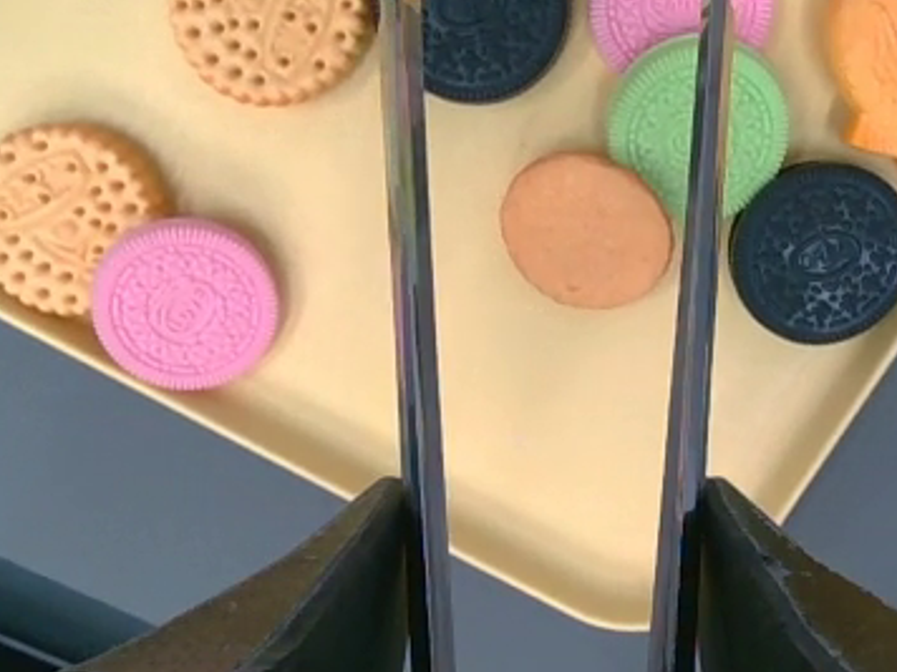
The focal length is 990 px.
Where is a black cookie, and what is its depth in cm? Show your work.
Position in the image: (825, 242)
Edges: (757, 318), (889, 186)
Span in pixels = √((889 − 757)² + (318 − 186)²) = 187 px
Real span ≈ 4.5 cm
Depth = focal length × real span / span in pixels = 990 × 4.5 / 187 = 23.8 cm
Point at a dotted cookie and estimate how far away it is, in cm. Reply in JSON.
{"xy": [59, 190], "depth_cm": 24.1}
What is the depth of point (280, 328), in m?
0.26
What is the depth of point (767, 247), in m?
0.24
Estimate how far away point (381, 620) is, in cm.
11.6
